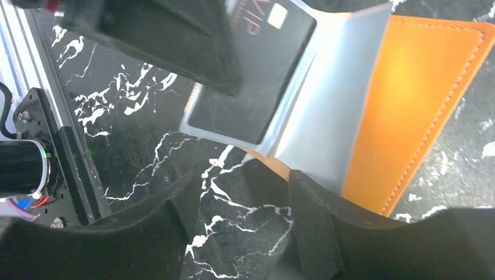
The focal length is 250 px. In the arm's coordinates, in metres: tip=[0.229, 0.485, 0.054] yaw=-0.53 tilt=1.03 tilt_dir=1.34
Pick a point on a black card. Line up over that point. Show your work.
Black card: at (257, 87)
Where the gripper would land: (264, 173)
Error right in the image ≈ 0.009 m, ignoring height (the point only appears left of the landing spot because of the viewpoint)
Error up in the image ≈ 0.052 m
Image right, in the arm's axes = (cos(yaw), sin(yaw)) = (cos(-0.53), sin(-0.53)) = (0.863, -0.506)
Image up, in the arm's axes = (-sin(yaw), cos(yaw)) = (0.506, 0.863)
Move = error right × image right + error up × image up = 0.009 × (0.863, -0.506) + 0.052 × (0.506, 0.863) = (0.034, 0.040) m
New position = tip + move = (0.229, 0.485) + (0.034, 0.040) = (0.263, 0.525) m
Length of the move = √(0.034² + 0.040²) = 0.052 m
Already lined up (within 0.02 m)? 0.052 ≥ 0.02, so no
